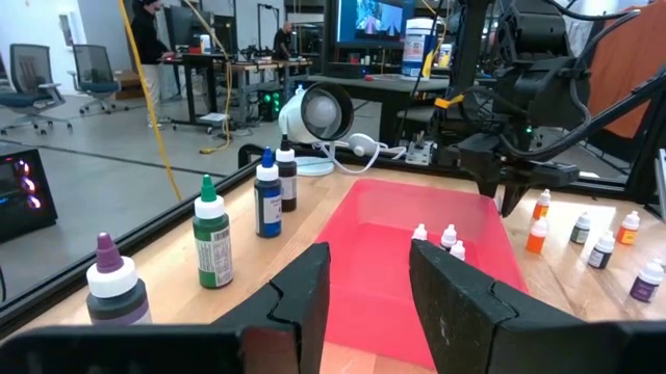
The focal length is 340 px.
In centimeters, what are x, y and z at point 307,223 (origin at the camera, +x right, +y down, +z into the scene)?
(-4.1, 4.7, 49.0)

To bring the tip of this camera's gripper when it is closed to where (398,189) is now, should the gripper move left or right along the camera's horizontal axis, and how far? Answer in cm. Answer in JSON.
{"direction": "right", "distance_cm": 7.3}

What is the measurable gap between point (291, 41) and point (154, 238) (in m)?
3.915

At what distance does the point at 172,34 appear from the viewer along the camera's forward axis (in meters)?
3.350

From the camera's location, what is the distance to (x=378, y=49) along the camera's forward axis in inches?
50.98

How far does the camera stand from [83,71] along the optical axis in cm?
381.2

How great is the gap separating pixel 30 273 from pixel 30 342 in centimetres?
209.7

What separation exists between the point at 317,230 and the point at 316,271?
39.4 cm

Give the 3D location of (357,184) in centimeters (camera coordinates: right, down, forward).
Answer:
(2.9, -0.9, 46.1)

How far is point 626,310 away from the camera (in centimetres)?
34.5

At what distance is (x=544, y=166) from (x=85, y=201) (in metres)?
2.713

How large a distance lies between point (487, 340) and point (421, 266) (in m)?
0.032

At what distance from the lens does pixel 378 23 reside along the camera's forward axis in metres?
1.264

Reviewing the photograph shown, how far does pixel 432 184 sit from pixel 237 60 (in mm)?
3263

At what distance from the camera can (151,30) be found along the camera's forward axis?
329.3 centimetres

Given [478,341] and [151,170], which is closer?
[478,341]

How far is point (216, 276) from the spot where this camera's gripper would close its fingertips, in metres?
0.277

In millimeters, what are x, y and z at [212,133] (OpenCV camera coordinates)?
(-1349, -634, 3684)

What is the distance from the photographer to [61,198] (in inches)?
90.49

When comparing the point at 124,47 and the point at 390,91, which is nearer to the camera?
the point at 390,91

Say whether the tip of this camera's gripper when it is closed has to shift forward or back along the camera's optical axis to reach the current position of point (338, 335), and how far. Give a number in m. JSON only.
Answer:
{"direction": "forward", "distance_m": 0.165}

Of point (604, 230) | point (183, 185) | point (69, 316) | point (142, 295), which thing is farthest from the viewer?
point (183, 185)

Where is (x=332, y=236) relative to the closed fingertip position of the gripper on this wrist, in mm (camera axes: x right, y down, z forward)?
(-14, 31, 264)

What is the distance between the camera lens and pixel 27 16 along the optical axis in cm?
364.2

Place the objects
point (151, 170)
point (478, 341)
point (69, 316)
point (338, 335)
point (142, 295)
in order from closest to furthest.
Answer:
point (478, 341) → point (142, 295) → point (338, 335) → point (69, 316) → point (151, 170)

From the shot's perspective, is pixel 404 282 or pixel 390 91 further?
pixel 390 91

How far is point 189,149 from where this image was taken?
3.248m
